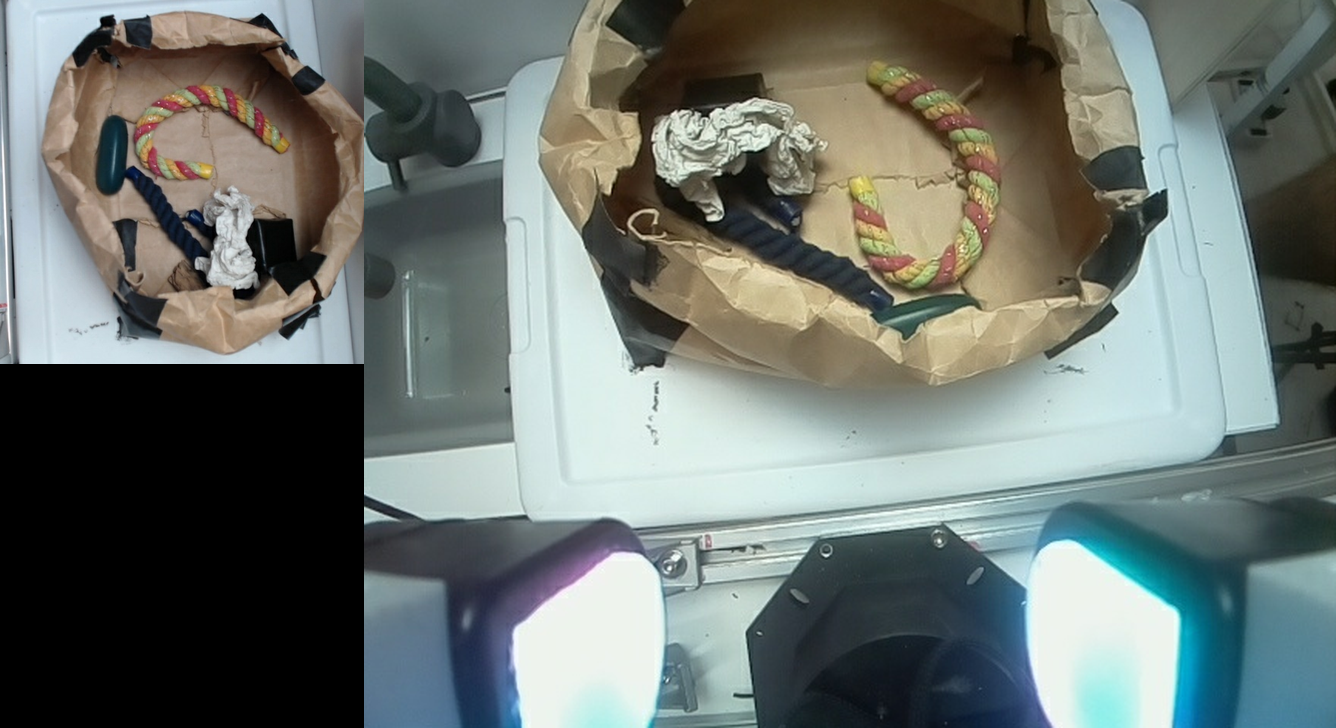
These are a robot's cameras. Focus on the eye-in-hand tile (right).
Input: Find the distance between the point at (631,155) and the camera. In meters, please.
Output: roughly 0.207 meters
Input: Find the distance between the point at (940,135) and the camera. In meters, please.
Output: roughly 0.310 meters
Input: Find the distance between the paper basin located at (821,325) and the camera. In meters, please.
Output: roughly 0.185 meters
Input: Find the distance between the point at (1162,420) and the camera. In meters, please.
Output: roughly 0.296 meters
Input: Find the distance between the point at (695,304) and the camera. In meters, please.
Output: roughly 0.191 meters
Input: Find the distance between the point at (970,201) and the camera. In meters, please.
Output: roughly 0.293 meters
